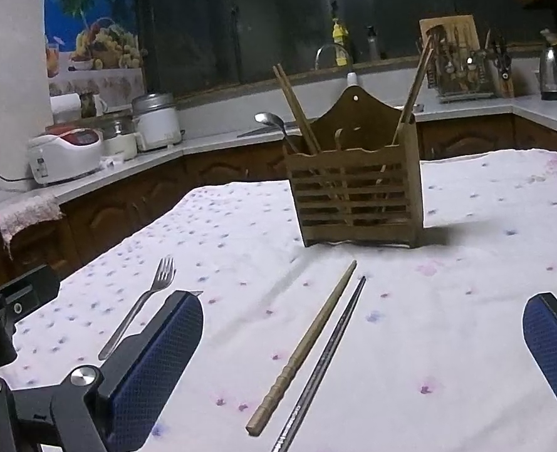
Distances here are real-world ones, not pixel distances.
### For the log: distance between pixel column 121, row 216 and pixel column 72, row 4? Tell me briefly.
Somewhere around 142 cm.

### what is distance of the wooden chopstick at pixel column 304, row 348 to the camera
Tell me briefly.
29 cm or so.

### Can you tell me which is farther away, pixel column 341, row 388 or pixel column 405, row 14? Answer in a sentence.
Pixel column 405, row 14, it's more distant.

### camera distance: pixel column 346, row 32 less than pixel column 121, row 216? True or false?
false

